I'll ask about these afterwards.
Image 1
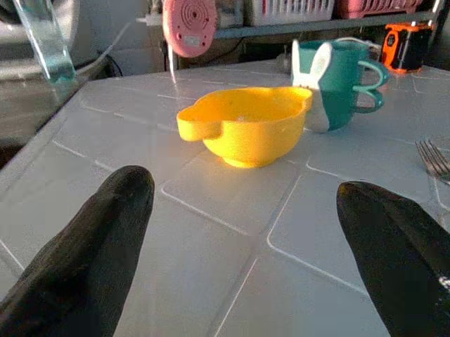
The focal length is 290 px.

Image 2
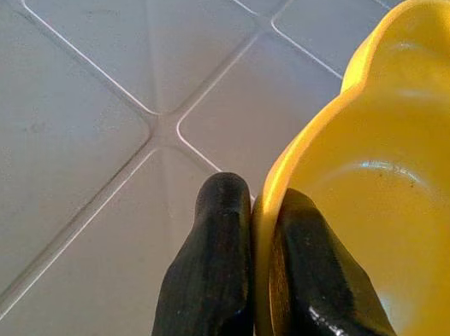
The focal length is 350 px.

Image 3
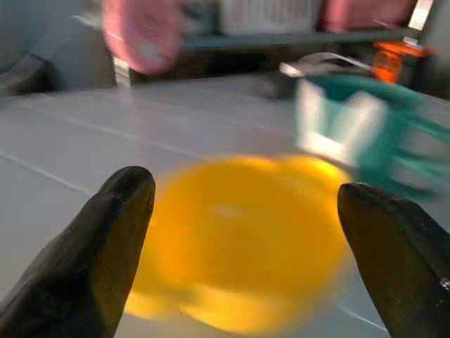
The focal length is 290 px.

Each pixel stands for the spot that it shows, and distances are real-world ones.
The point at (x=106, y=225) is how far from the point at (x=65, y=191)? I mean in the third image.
about 24 cm
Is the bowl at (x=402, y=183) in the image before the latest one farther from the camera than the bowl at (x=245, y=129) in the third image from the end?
no
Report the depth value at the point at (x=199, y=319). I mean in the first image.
about 15 cm
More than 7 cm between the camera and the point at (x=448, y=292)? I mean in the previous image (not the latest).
yes
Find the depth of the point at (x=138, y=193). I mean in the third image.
about 8 cm
